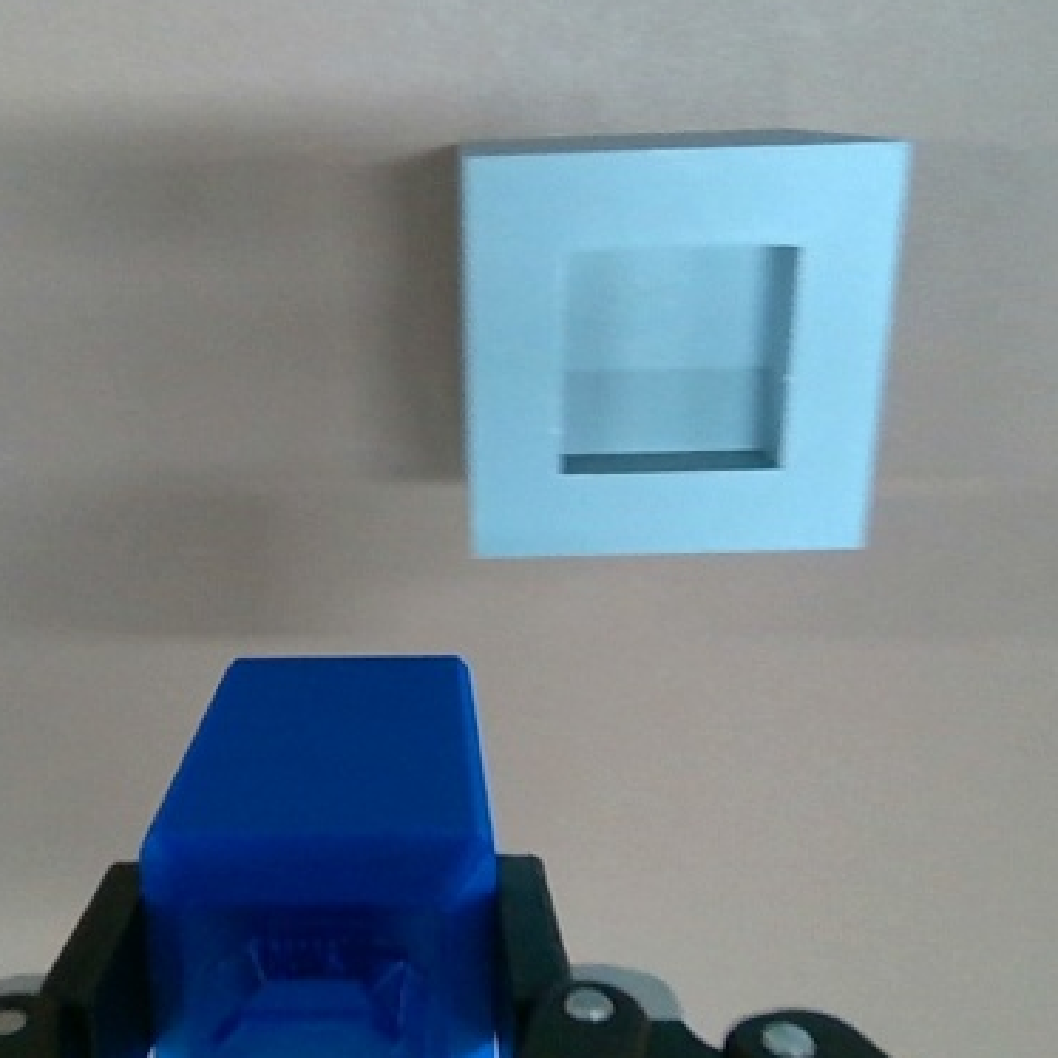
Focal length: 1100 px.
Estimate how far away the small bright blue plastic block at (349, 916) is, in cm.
13.6
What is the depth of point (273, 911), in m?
0.134
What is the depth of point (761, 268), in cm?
23.4
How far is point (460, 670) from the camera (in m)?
0.199
